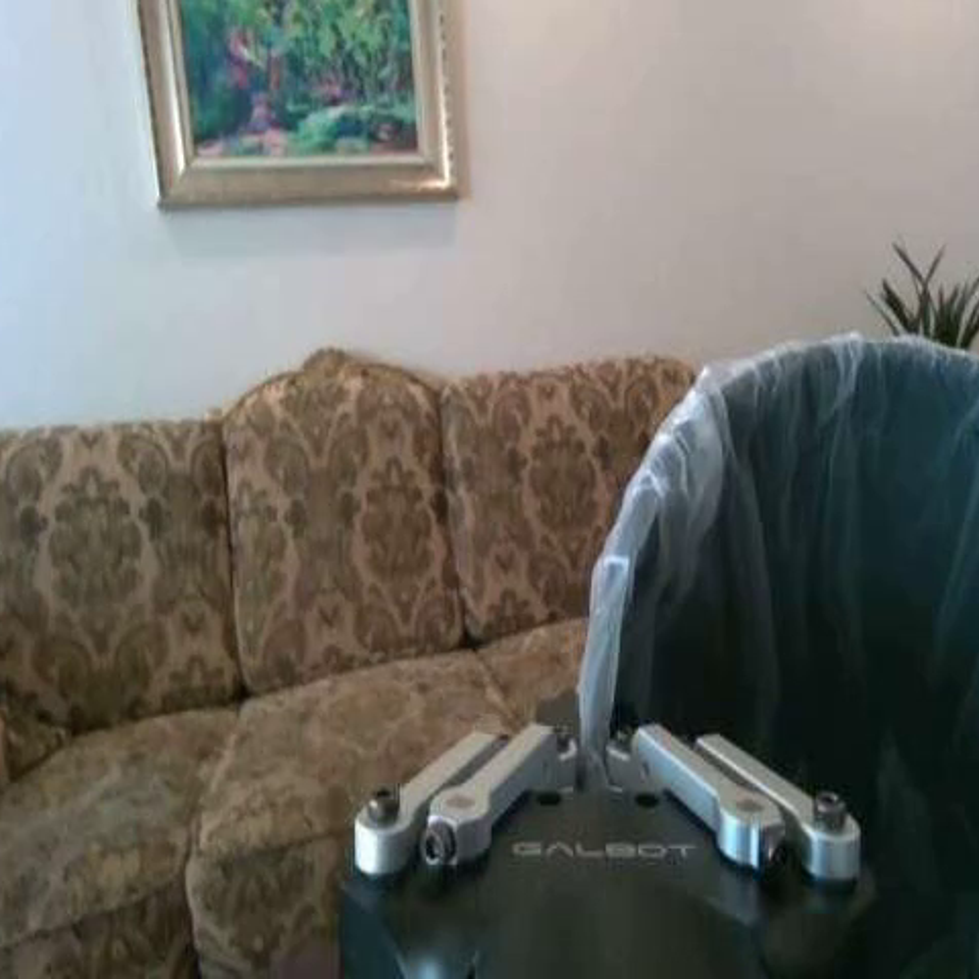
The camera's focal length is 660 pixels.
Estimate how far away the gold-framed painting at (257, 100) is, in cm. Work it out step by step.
True size ≈ 76.9 cm
Edges: (151, 104), (449, 93)
Size in the image = √((449 − 151)² + (104 − 93)²) = 298 px
Distance = focal length × true size ÷ size in the image = 660 × 76.9 ÷ 298 = 170.3 cm
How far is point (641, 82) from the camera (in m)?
2.09
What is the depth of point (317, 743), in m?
1.21
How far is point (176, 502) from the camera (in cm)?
151.4
